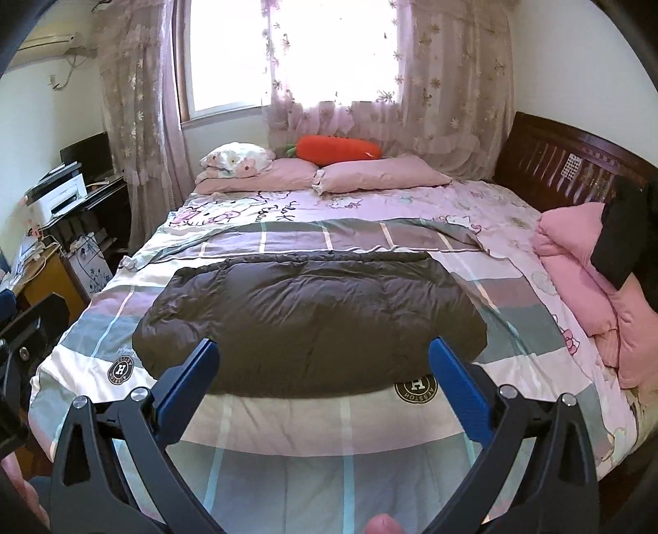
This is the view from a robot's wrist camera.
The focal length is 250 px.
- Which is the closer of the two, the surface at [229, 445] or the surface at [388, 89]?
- the surface at [229, 445]
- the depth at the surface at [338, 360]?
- around 0.350 m
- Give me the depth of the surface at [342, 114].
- around 1.290 m
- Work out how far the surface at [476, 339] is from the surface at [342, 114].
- around 1.393 m
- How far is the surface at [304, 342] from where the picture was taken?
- around 0.348 m
